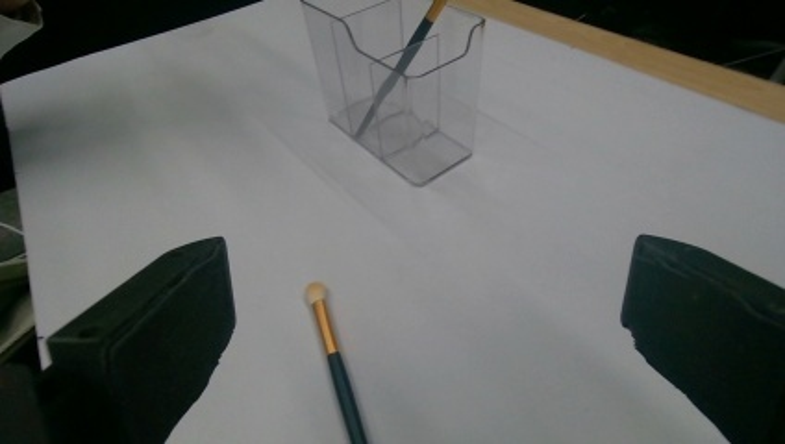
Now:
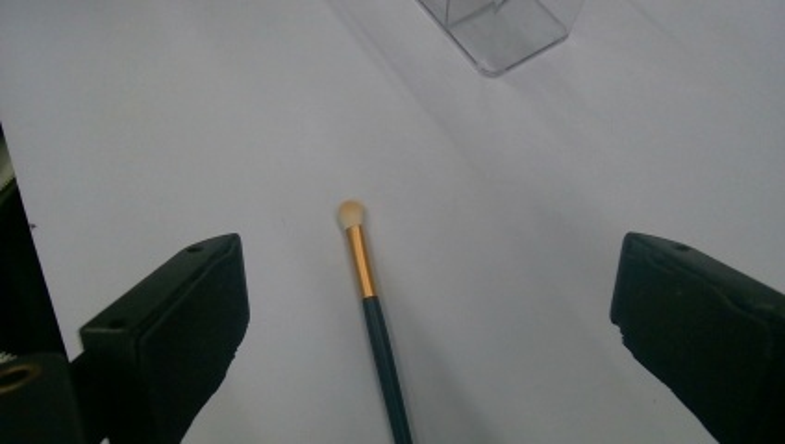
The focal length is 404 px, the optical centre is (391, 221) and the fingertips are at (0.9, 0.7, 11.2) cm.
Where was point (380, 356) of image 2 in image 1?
[344, 400]
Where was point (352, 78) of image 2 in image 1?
[313, 198]
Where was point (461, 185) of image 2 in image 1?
[404, 263]
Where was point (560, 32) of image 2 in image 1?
[465, 152]
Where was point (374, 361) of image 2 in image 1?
[338, 405]
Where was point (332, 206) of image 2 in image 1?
[299, 289]
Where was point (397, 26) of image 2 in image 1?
[347, 163]
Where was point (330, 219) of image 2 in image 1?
[297, 299]
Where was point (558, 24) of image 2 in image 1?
[463, 148]
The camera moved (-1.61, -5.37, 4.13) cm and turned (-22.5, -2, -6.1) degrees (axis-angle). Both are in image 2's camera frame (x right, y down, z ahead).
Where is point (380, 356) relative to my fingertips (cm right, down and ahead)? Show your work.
In image 1: (344, 400)
Lens distortion: small
Without the rotation = (344, 400) rotated by (22.5, 2, 6.1) degrees = (353, 226)
Disparity in y = 226 - 356 = -130 px
Pixels from centre = 226 - 221 = 5 px
Depth = (focal length * move down - pixels from centre * move ahead) / disparity = (404 * (-5.37) - 5 * 4.13) / (-130) = (-2169.48 - 20.65) / (-130) = -2190.13 / (-130) = 16.8 cm
Right of the camera = (x - centre x) * depth / focal length = (380 - 391) * 16.8 / 404 = -0.5 cm
Down from the camera = (y - centre y) * depth / focal length = (356 - 221) * 16.8 / 404 = 5.6 cm
From the fingertips = (right, down, depth) - fingertips = (-0.5, 5.6, 16.8) - (0.9, 0.7, 11.2) = (-1.4, 4.9, 5.6) cm
Would closing now pinch that exact spot? no
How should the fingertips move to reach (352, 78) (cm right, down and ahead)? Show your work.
In image 1: (313, 198)
Lens distortion: small
Without the rotation = (313, 198) rotated by (22.5, 2, 6.1) degrees = (332, 18)
Disparity in y = 18 - 78 = -60 px
Pixels from centre = 18 - 221 = -203 px
Depth = (focal length * move down - pixels from centre * move ahead) / disparity = (404 * (-5.37) - (-203) * 4.13) / (-60) = (-2169.48 - (-838.39)) / (-60) = -1331.09 / (-60) = 22.2 cm
Right of the camera = (x - centre x) * depth / focal length = (352 - 391) * 22.2 / 404 = -2.1 cm
Down from the camera = (y - centre y) * depth / focal length = (78 - 221) * 22.2 / 404 = -7.9 cm
From the fingertips = (right, down, depth) - fingertips = (-2.1, -7.9, 22.2) - (0.9, 0.7, 11.2) = (-3.0, -8.6, 11.0) cm
Would closing now pinch that exact spot? no
